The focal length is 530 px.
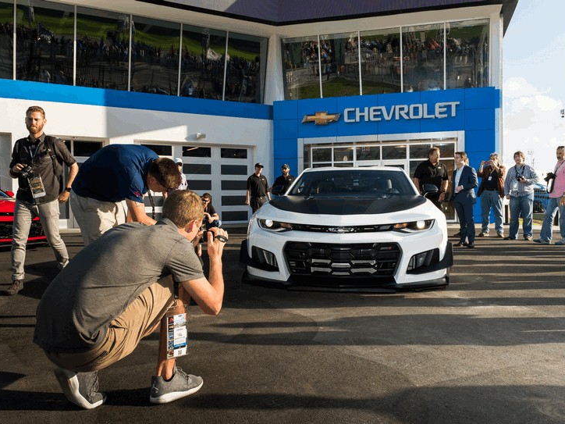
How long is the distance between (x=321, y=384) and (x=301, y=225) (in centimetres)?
227

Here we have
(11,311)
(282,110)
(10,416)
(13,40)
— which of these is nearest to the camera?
(10,416)

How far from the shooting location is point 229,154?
729 inches

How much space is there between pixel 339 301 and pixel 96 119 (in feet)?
42.3

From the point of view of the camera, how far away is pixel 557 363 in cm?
339

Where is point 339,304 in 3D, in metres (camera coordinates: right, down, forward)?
(0.57, 0.92, 5.22)

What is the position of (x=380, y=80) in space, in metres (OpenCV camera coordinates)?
(3.49, -4.67, 18.72)

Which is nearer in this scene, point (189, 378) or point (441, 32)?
point (189, 378)

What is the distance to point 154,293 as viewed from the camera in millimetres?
2584

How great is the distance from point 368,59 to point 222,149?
20.4 ft

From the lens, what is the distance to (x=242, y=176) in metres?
18.8

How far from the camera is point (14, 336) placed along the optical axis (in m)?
4.11

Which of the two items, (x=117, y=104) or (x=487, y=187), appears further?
(x=117, y=104)

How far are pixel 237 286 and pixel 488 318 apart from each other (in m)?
2.89

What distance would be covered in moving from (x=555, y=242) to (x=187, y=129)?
1153cm

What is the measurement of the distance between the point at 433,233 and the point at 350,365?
7.15 feet

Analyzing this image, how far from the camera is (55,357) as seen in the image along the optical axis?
244 cm

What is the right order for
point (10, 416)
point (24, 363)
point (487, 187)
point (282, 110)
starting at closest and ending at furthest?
point (10, 416), point (24, 363), point (487, 187), point (282, 110)

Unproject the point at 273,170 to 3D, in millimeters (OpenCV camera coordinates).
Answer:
(-326, -1500, 19079)

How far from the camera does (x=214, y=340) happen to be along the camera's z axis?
399 cm

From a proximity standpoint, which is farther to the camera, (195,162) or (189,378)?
(195,162)

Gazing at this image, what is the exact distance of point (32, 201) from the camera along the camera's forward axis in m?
5.39

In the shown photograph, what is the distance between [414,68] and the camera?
18362 millimetres
